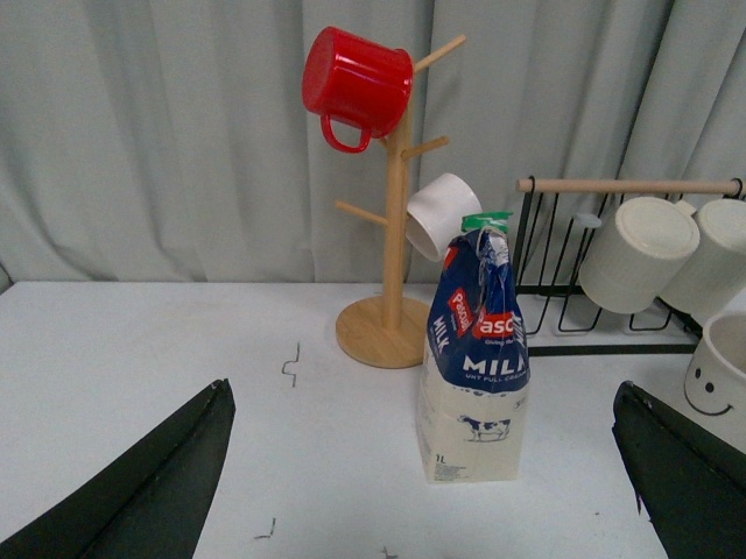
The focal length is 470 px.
> Determine if the end effector, advanced 20 cm along its pointing direction, would still be short of the cup @ (356, 78).
Yes
> On which side, left or right, of the fingers is the cup @ (356, 78)?
left
> In the picture from the camera on the wrist, what's the up/down difference between the cup @ (356, 78) and the gripper's direction line? I need it in cm. Round it. Digits only. Positive means down.
-3
